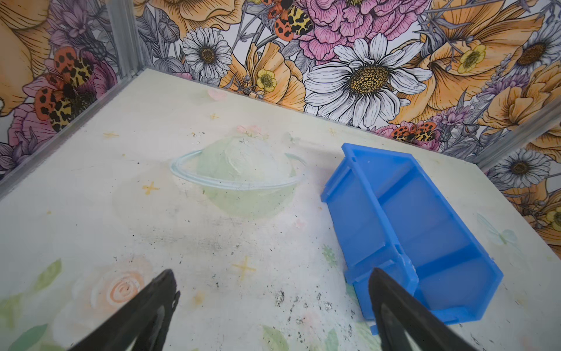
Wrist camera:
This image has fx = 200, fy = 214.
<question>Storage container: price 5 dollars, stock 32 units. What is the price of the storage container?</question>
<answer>The storage container costs 5 dollars.</answer>
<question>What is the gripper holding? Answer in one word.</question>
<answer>Nothing</answer>
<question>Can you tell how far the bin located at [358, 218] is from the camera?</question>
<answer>11.8 inches</answer>
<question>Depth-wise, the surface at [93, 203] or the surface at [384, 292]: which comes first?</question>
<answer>the surface at [384, 292]</answer>
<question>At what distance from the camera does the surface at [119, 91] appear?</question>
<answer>16.8 inches</answer>
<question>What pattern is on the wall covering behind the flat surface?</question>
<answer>large colorful flowers</answer>
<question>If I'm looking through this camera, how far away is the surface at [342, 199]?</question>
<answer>13.5 inches</answer>
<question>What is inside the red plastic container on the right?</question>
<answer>The plastic container on the right is blue, not red, and it looks empty.</answer>
